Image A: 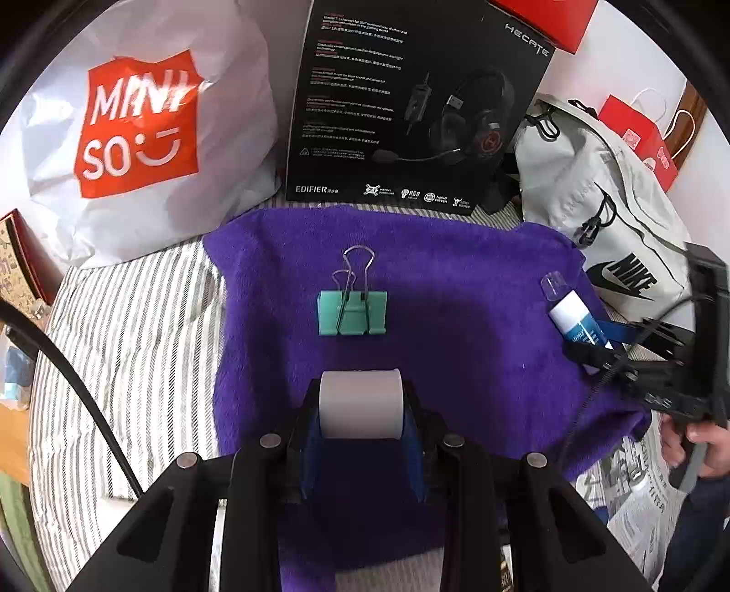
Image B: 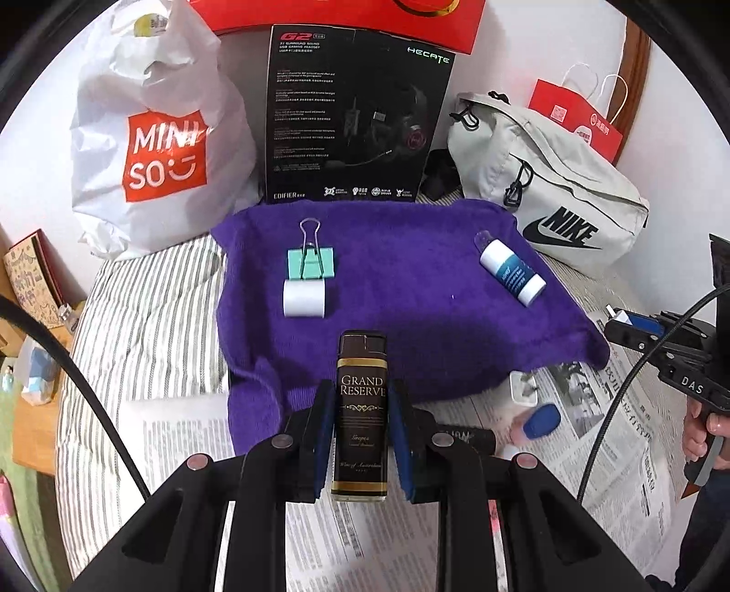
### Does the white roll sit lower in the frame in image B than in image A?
no

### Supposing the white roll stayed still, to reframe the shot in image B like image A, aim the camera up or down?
up

